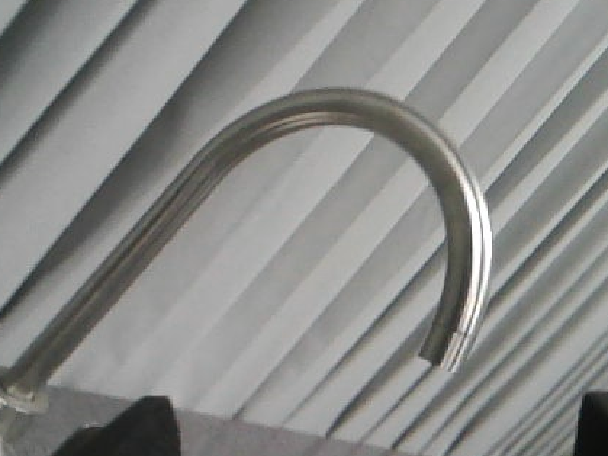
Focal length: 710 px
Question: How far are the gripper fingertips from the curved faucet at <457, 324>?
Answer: 237 mm.

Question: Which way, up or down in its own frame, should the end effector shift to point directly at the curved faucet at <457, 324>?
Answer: Down.

